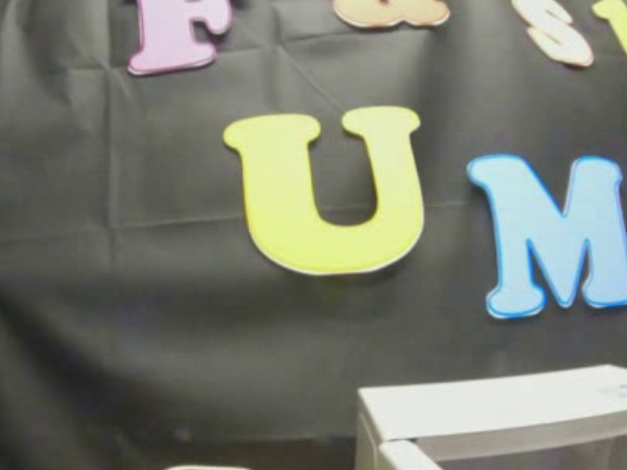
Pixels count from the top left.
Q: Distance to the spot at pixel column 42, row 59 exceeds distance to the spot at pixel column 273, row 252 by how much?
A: 13.3 cm.
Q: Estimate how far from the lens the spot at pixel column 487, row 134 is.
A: 92.8 cm.
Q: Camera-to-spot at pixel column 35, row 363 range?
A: 71.2 cm.
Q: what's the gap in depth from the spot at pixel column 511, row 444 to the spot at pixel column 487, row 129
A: 50.5 cm.
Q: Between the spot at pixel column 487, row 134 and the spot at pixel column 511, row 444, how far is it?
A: 67.9 cm.
